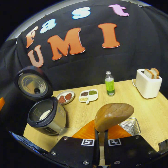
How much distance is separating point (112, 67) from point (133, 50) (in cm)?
29.4

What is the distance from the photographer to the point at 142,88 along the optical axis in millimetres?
375

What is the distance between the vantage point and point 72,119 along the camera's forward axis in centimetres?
42.5

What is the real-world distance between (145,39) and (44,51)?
1050mm

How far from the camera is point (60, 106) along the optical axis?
39.6cm

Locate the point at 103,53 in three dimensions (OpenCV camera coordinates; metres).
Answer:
(0.166, -0.318, 0.604)

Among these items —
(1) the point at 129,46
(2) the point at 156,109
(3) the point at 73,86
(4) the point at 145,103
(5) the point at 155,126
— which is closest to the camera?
(5) the point at 155,126

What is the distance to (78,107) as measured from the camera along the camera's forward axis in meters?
0.514

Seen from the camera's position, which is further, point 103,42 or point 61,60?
point 61,60

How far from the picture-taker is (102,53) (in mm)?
612

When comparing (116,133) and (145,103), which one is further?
(145,103)

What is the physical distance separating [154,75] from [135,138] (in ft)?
1.431

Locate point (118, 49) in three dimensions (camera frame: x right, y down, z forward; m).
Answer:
(0.296, -0.358, 0.558)

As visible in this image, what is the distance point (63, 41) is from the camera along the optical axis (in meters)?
0.586

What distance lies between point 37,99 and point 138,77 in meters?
0.729

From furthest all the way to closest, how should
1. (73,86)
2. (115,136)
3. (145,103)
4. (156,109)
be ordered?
(73,86) > (145,103) > (156,109) > (115,136)

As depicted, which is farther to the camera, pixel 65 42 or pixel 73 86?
pixel 73 86

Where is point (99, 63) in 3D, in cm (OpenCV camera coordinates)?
(14.3, -22.1, 66.6)

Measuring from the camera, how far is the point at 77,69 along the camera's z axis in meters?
0.738

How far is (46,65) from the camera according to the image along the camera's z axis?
761 millimetres

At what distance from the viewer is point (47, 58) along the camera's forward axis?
70.3cm

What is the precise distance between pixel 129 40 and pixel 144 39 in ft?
0.603

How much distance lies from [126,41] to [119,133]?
29.45 inches
